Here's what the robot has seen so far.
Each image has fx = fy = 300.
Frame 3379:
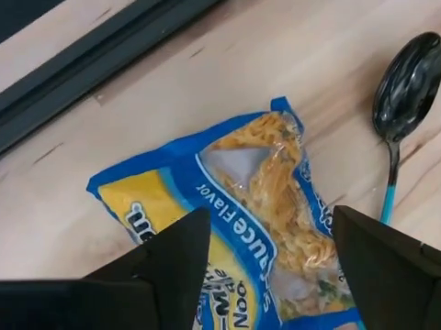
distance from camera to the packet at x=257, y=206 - 0.14 m
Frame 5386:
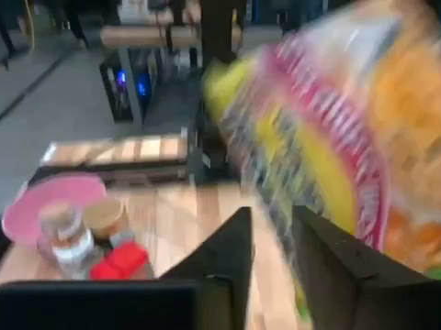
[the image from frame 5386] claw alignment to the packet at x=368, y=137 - 0.03 m to the right, then 0.03 m up
